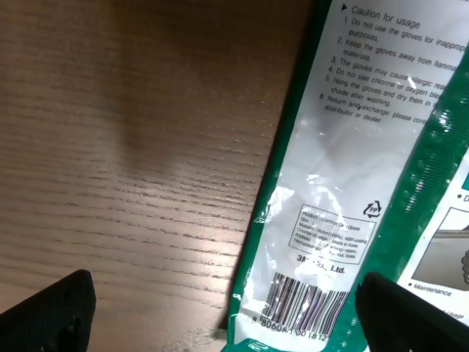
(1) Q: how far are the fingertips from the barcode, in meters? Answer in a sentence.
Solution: It measures 0.075m.
